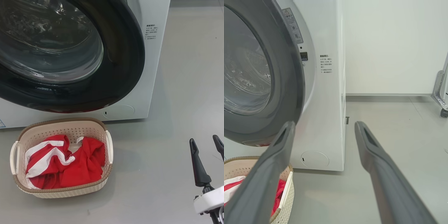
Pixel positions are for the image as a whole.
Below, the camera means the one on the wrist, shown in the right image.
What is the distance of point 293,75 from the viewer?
0.32m

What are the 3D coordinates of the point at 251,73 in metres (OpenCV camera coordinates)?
(-0.256, -0.116, 0.444)

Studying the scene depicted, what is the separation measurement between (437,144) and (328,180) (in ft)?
1.74

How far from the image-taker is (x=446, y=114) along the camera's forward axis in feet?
2.98

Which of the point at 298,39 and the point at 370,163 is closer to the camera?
the point at 370,163

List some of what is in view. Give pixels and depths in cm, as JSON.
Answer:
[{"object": "cream basket", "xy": [237, 159], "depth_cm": 48.1}, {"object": "white washing machine", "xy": [321, 93], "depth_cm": 41.3}]

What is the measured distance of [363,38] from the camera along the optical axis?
923 mm

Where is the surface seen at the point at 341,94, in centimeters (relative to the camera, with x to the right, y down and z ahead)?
(1.5, -5.1, 45.0)

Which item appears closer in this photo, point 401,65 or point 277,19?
point 277,19

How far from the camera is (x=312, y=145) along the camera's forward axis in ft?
1.67

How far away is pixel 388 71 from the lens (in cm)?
99.5

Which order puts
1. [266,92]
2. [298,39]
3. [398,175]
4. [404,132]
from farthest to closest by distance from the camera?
[404,132] → [266,92] → [298,39] → [398,175]

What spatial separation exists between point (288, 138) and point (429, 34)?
1.05 meters

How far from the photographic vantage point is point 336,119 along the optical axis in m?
0.45

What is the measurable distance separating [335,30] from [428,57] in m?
0.81

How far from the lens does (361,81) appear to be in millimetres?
1038

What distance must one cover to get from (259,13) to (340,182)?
0.56m

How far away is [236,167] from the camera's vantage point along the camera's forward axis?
1.596 feet
